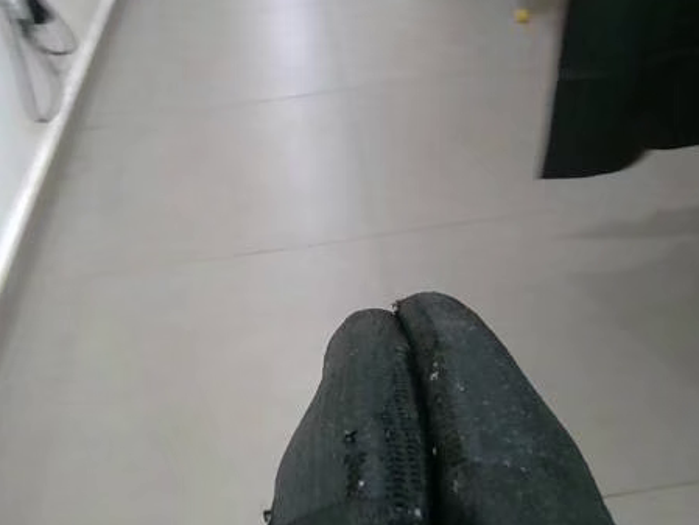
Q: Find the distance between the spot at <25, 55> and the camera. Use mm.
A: around 1296 mm
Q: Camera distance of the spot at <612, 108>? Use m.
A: around 0.880 m
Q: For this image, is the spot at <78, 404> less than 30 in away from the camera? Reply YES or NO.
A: NO
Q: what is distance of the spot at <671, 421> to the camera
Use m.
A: around 0.883 m
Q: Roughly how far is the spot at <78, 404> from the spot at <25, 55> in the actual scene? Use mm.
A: around 753 mm
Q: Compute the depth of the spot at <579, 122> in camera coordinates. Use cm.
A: around 90.3 cm
